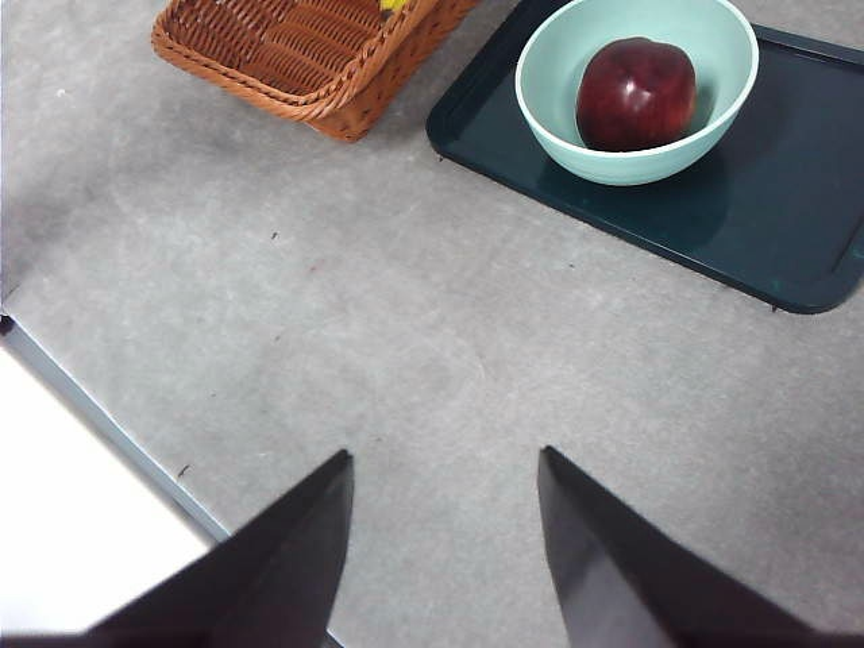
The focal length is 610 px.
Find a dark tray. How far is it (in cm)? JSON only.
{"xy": [763, 216], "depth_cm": 32.2}
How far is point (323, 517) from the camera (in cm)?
9.9
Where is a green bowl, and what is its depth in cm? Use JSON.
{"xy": [716, 34], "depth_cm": 32.8}
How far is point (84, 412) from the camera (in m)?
0.386
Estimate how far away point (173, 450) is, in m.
0.357
